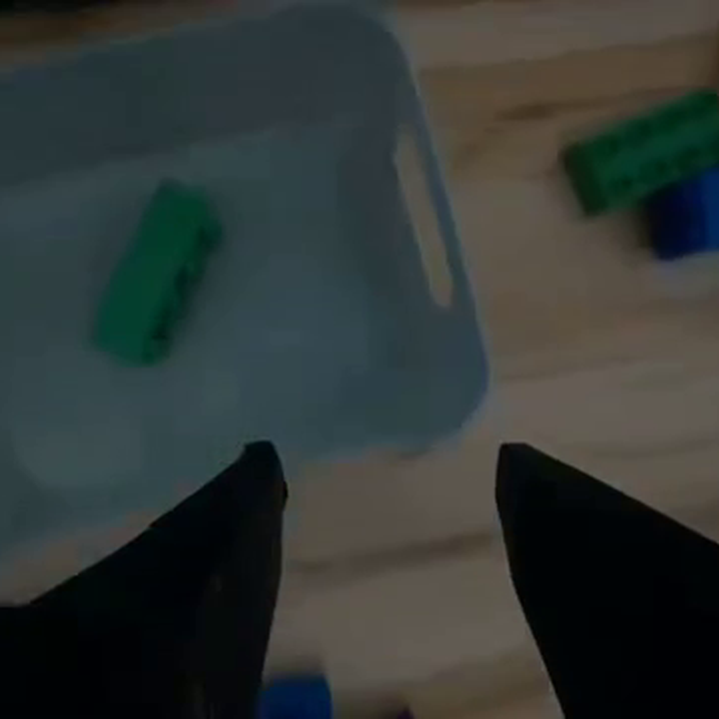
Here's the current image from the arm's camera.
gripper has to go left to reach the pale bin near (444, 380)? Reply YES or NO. NO
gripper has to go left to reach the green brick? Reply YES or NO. YES
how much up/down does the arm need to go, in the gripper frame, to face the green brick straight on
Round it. 0.01 metres up
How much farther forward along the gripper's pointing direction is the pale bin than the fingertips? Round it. 0.11 metres
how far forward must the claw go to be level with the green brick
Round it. 0.13 metres
